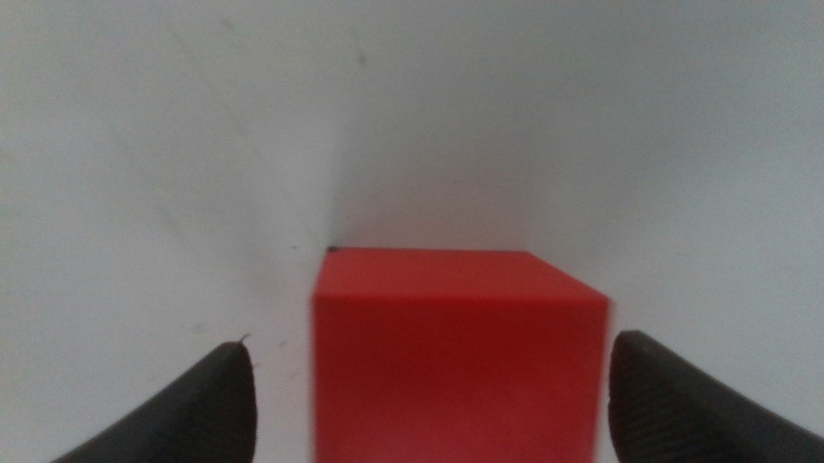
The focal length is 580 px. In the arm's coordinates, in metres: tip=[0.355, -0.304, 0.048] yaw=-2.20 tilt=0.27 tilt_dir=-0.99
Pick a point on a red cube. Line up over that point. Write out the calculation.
Red cube: at (458, 354)
Going straight down, the gripper lands at: (436, 374)
Gap right in the picture ≈ 0.004 m
Gap up in the picture ≈ 0.007 m
Picture right, in the arm's axes = (cos(yaw), sin(yaw)) = (cos(-2.20), sin(-2.20)) = (-0.589, -0.808)
Picture up, in the arm's axes = (-sin(yaw), cos(yaw)) = (0.808, -0.589)
Move = gap right · picture right + gap up · picture up = 0.004 · (-0.589, -0.808) + 0.007 · (0.808, -0.589) = (0.003, -0.007) m
New position = tip + move = (0.355, -0.304) + (0.003, -0.007) = (0.358, -0.311) m
Distance to move = √(0.003² + (-0.007)²) = 0.008 m
Already lined up (within 0.02 m)? 0.008 < 0.02, so yes
